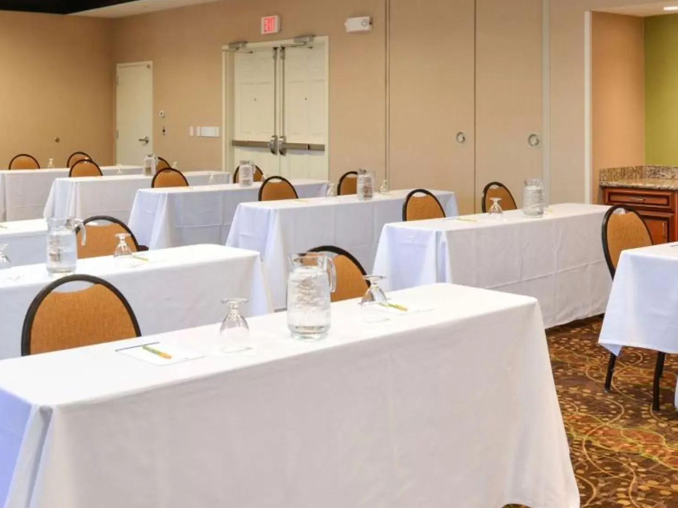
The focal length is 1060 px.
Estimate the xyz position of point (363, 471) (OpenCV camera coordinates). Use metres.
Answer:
(0.07, 0.66, 3.21)

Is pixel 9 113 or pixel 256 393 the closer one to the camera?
pixel 256 393

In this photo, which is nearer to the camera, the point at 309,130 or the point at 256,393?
the point at 256,393

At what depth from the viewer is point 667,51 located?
33.1 ft

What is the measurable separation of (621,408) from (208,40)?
1008 centimetres

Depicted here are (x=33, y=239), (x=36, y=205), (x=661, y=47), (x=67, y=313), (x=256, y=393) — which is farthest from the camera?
(x=36, y=205)

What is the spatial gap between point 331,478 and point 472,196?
315 inches

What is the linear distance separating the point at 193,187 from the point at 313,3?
3857mm

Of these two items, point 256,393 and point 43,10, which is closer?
point 256,393

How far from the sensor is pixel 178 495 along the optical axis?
8.86ft

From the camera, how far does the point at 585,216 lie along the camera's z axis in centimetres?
765

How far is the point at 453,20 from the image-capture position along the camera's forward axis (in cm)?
1089

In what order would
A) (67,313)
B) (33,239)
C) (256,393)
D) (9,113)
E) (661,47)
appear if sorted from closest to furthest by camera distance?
1. (256,393)
2. (67,313)
3. (33,239)
4. (661,47)
5. (9,113)

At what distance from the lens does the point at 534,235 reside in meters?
7.23

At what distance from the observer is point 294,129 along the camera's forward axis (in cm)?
1319

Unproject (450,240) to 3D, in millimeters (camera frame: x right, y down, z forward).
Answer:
(676, -79, 6584)

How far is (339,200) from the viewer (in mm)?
8353

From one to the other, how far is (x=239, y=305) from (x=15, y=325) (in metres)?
1.61

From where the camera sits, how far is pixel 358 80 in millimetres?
12098

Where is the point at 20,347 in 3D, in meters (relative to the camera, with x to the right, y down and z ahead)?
(-1.22, 0.36, 3.98)

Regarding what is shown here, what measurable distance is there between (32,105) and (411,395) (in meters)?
13.7

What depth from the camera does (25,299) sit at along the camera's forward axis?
442 centimetres

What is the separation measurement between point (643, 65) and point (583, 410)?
559cm
